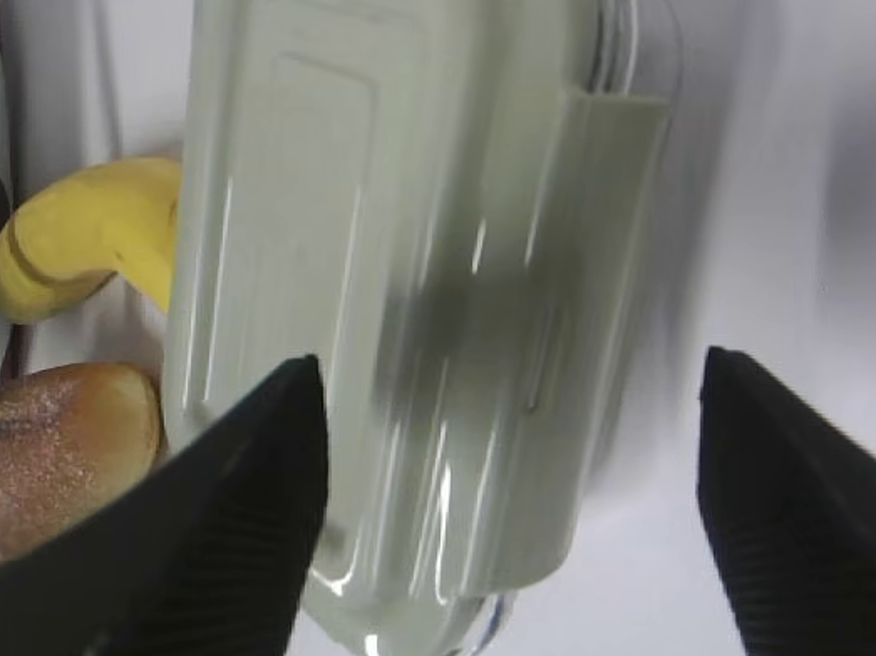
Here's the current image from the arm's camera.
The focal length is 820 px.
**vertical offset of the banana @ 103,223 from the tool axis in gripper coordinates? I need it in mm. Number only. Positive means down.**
28

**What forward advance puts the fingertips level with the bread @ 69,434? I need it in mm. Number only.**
132

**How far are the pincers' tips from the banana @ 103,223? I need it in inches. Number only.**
7.2

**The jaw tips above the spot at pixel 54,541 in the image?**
yes

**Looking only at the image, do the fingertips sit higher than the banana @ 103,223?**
no

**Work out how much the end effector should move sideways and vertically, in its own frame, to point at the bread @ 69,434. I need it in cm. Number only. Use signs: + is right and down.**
[-14.7, 10.4]

